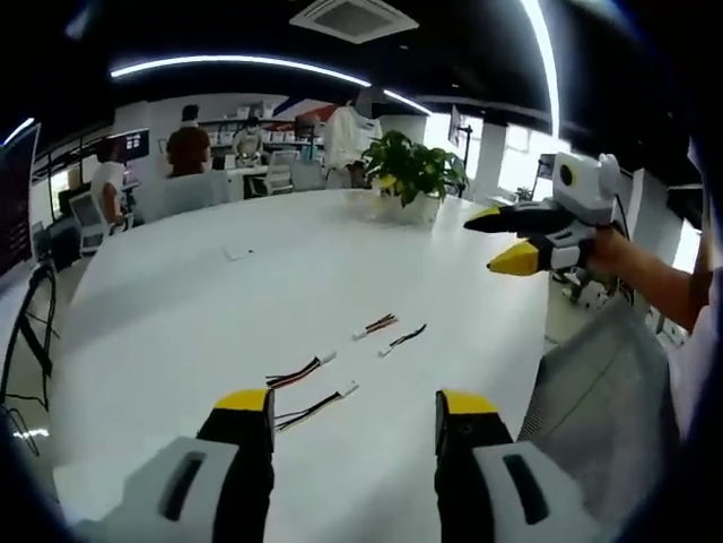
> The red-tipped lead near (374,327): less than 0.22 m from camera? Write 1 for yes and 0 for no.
0
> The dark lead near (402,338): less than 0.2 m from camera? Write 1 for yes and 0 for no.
0
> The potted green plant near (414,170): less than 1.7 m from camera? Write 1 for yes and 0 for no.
1
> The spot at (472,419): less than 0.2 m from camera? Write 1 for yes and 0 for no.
1
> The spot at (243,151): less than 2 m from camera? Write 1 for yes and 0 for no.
0
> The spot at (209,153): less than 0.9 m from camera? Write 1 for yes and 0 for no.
0
